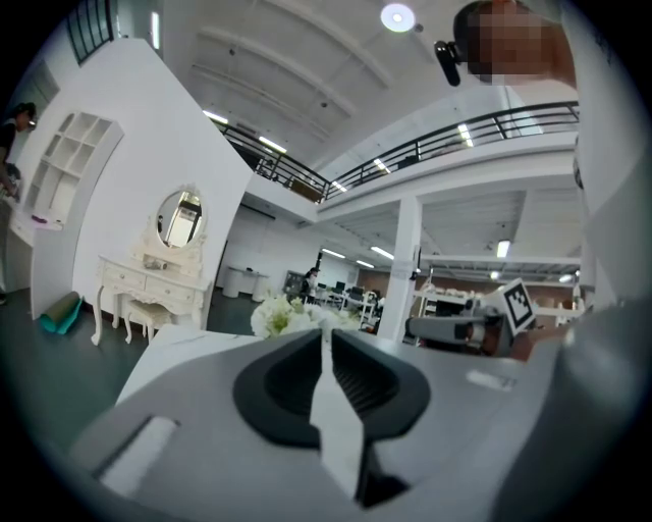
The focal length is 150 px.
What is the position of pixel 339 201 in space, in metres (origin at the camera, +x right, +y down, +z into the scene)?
(0.243, -1.159, 3.060)

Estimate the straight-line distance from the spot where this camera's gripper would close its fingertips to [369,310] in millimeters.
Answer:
6884

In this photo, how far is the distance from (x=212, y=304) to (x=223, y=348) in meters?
2.902

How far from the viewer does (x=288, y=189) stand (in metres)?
3.592

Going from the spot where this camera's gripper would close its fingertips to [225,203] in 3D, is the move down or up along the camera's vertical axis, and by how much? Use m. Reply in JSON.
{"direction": "up", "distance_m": 0.628}

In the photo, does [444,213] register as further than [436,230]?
No

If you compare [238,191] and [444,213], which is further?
[444,213]

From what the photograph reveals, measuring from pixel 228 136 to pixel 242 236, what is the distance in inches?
96.73

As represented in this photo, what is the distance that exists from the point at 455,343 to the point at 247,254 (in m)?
4.330

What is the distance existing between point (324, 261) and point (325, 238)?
2.665ft

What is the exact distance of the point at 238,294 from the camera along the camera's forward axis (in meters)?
3.831

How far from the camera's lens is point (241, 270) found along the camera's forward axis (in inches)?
140.18

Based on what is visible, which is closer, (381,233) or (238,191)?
(238,191)

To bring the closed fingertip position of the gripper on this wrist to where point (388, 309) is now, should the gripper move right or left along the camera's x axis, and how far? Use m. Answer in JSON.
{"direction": "right", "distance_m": 0.718}

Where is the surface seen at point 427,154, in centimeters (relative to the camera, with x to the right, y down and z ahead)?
(185.6, -192.7, 226.1)

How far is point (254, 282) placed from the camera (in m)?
3.969

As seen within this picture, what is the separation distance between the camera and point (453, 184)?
147.7cm

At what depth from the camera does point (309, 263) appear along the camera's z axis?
4.972 metres

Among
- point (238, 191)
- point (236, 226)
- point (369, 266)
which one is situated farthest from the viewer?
point (369, 266)

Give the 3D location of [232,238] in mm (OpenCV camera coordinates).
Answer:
(-2439, -498, 3566)

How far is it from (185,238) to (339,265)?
481.3 centimetres

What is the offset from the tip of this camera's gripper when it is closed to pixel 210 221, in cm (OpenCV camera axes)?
(-119.9, -41.6, 120.9)

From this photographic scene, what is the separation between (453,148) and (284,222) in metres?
4.357

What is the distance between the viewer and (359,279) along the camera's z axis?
6036mm

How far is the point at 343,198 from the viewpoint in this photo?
2972mm

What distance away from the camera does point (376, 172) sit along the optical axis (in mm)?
3096

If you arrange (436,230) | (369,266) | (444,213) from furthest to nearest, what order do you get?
(369,266), (436,230), (444,213)
